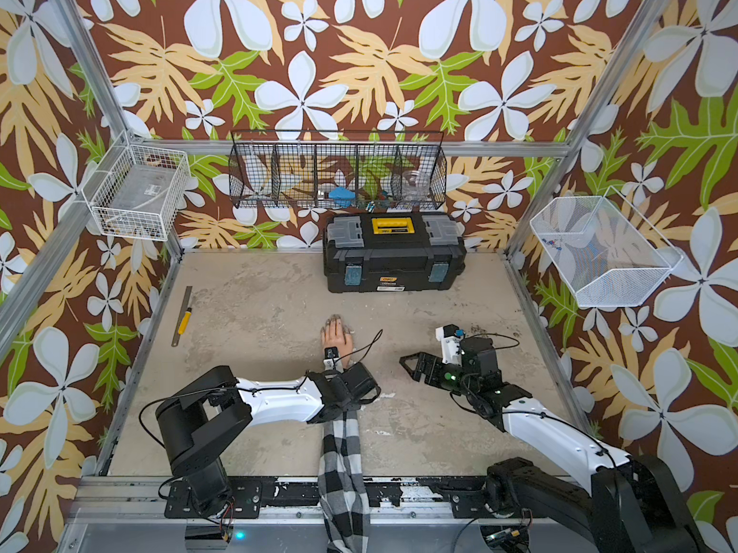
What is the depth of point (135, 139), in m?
0.93
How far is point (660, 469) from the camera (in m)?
0.43
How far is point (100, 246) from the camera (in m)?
0.85
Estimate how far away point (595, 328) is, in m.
0.88
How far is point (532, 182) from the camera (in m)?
1.06
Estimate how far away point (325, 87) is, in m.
0.84
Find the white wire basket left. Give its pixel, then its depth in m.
(136, 192), 0.868 m
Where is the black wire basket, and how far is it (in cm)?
(369, 170), 99.5 cm
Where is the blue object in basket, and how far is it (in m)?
(340, 194), 0.962 m
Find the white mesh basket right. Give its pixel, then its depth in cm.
(608, 254), 83.1 cm
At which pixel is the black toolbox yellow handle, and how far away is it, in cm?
(398, 251), 99.0 cm
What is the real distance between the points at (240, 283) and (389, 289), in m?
0.48
